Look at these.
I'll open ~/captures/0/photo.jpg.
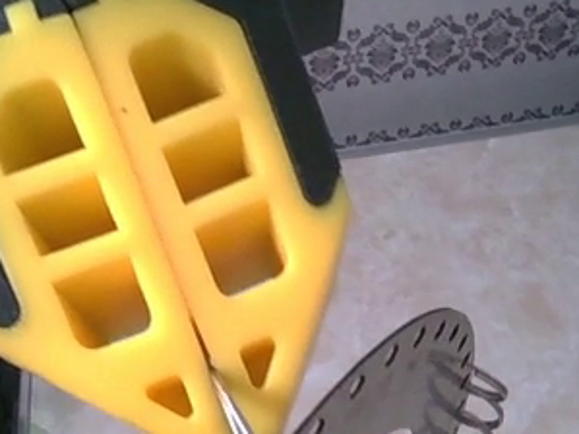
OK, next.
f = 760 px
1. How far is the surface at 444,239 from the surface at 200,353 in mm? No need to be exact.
636 mm.
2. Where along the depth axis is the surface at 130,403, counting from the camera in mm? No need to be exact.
95 mm.
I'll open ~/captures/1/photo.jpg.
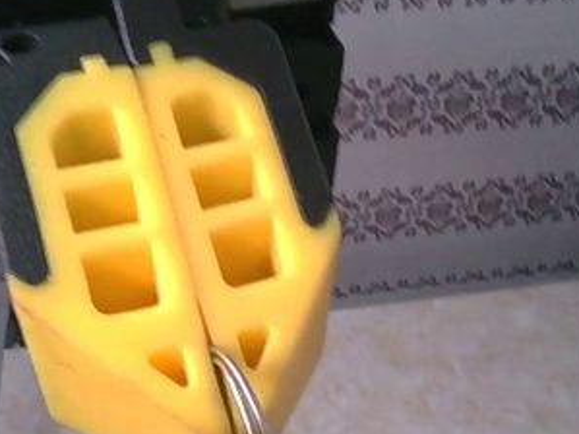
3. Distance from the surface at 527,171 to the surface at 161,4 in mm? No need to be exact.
780 mm.
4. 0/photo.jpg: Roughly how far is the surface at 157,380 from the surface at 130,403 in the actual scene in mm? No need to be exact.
5 mm.
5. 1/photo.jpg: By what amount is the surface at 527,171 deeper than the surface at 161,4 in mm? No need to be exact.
726 mm.
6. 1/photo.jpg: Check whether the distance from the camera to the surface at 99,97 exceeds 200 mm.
No.
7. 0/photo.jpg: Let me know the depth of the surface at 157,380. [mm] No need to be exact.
95 mm.
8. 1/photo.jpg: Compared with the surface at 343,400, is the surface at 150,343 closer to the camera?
Yes.
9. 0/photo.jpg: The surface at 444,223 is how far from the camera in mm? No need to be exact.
727 mm.
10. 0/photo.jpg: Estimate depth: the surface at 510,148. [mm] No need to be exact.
793 mm.
